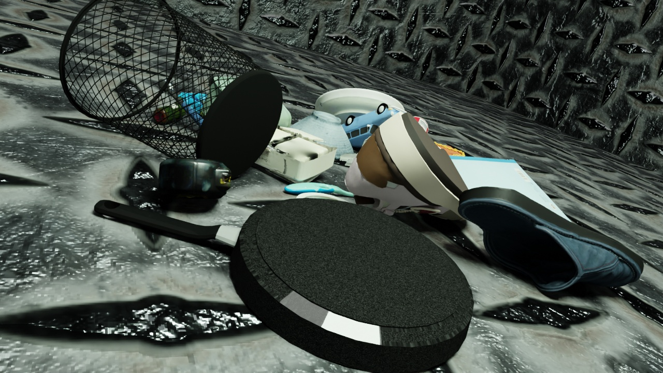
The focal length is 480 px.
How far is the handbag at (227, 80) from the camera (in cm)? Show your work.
Edges: (204, 103), (292, 117)
Actual size across the line of sight: about 14.7 cm
Apparent size = sqrt((292 - 204)^2 + (117 - 103)^2) = 89 px
Depth = focal length * actual size / apparent size = 480 * 14.7 / 89 = 79.3 cm
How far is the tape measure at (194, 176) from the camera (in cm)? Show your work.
Edges: (158, 175), (230, 180)
Actual size across the line of sight: about 7.5 cm
Apparent size = sqrt((230 - 158)^2 + (180 - 175)^2) = 72 px
Depth = focal length * actual size / apparent size = 480 * 7.5 / 72 = 50.0 cm
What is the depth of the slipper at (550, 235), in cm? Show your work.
Edges: (460, 195), (633, 282)
Actual size across the line of sight: about 23.6 cm
Apparent size = sqrt((633 - 460)^2 + (282 - 195)^2) = 194 px
Depth = focal length * actual size / apparent size = 480 * 23.6 / 194 = 58.4 cm
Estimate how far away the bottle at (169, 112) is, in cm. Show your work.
Edges: (153, 120), (184, 109)
Actual size across the line of sight: about 5.2 cm
Apparent size = sqrt((184 - 153)^2 + (120 - 109)^2) = 33 px
Depth = focal length * actual size / apparent size = 480 * 5.2 / 33 = 75.6 cm
